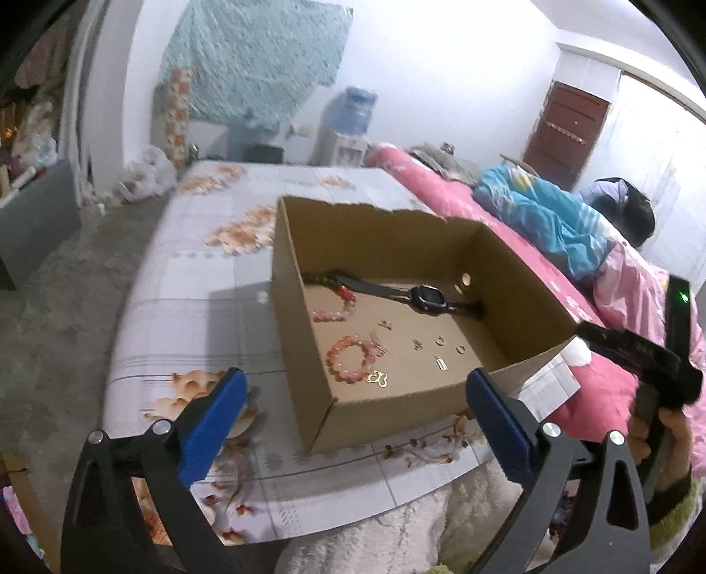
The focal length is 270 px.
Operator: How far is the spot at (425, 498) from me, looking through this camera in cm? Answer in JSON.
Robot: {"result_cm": 19.7}
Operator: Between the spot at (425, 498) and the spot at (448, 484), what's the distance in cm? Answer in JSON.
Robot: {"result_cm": 2.6}
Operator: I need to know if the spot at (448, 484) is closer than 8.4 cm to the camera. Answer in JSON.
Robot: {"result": false}
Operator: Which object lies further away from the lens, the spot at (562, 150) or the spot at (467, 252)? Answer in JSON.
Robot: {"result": "spot at (562, 150)"}
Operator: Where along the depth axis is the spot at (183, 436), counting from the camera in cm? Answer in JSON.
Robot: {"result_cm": 6.0}
